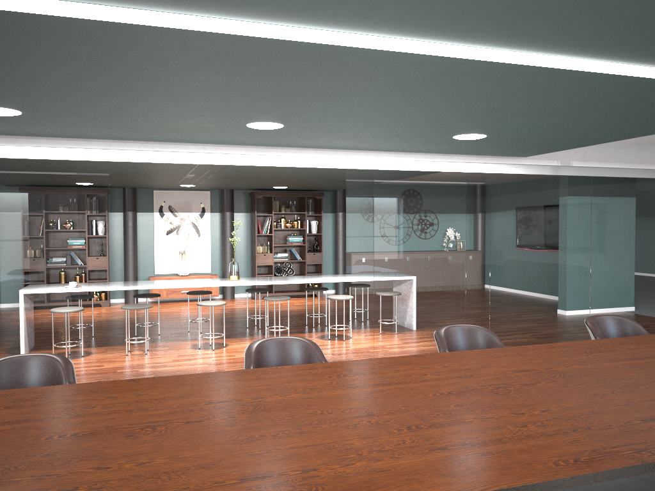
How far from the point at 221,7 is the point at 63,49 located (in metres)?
0.79

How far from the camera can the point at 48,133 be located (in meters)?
4.13

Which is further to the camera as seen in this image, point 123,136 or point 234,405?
point 123,136

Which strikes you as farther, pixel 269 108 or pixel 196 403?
pixel 269 108

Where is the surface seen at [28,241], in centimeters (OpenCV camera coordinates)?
(-230, -3, 437)

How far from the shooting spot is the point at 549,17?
72.6 inches

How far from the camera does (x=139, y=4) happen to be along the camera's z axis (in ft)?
5.66

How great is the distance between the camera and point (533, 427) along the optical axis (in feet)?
5.99

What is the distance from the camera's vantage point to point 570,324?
6.06 m

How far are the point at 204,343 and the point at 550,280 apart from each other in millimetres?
3885

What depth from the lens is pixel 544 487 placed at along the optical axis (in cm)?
144

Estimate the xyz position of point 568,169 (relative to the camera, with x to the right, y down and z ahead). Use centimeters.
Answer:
(253, -80, 596)

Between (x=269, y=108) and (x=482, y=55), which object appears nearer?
(x=482, y=55)

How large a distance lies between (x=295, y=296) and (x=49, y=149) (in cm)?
692

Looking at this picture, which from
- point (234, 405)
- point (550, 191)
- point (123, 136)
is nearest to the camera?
point (234, 405)

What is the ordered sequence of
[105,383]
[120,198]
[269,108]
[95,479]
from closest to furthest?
[95,479] < [105,383] < [269,108] < [120,198]

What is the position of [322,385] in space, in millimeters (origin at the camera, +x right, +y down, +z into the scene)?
(-22, 571, 2318)

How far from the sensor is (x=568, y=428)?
1.81m

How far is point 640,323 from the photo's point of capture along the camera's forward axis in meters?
6.37

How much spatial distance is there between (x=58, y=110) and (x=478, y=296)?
4.11m

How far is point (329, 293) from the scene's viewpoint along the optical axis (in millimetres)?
11295

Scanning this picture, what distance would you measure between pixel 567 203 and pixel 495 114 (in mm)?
2965

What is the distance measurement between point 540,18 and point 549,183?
14.4 feet
